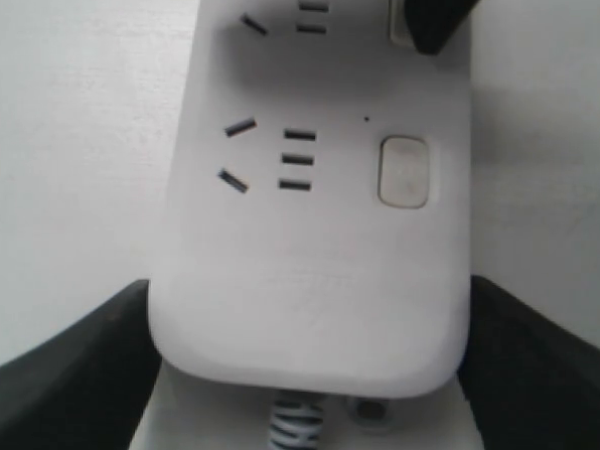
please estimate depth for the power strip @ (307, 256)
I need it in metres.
~0.108 m.
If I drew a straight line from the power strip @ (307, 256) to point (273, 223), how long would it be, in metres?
~0.010 m.
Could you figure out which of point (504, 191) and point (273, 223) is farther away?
Point (504, 191).
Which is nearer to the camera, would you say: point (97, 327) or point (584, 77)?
Point (97, 327).
